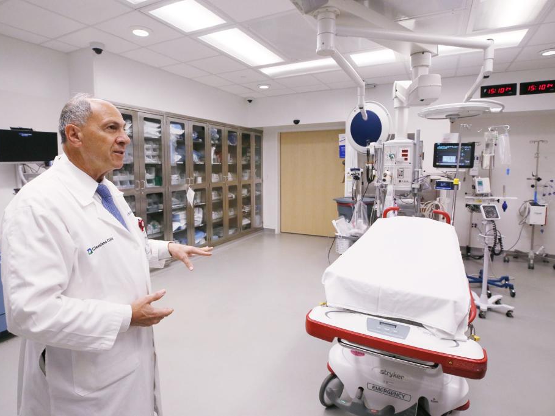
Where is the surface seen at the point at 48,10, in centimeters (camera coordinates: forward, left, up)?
(274, 193, 167)

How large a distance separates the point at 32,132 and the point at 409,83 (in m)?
3.80

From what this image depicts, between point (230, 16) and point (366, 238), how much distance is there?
230 cm

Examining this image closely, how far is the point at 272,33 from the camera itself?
10.7ft

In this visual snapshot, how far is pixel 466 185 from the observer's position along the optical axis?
17.4ft

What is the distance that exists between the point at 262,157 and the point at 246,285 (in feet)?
11.8

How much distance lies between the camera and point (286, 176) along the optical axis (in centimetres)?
688

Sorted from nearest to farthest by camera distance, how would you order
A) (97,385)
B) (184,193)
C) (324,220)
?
(97,385), (184,193), (324,220)

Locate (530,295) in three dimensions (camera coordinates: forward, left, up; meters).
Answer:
(3.65, -2.83, -0.98)

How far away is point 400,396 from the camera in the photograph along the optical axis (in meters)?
1.65

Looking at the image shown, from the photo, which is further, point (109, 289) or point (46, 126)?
point (46, 126)

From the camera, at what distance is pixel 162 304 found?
3.41 meters

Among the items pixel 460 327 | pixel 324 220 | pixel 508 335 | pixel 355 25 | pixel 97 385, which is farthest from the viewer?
pixel 324 220

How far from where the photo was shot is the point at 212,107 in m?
5.47

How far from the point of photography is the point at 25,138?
321 centimetres

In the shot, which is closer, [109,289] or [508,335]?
[109,289]

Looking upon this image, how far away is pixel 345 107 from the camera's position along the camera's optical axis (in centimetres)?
554

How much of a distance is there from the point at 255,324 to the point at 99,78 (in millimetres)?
3192

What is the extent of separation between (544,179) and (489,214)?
248 centimetres

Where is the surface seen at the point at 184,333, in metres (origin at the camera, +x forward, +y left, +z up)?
(2.87, 0.82, -1.11)

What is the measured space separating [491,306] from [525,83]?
126 inches

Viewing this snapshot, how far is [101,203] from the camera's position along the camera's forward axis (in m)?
1.22

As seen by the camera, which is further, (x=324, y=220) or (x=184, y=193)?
(x=324, y=220)
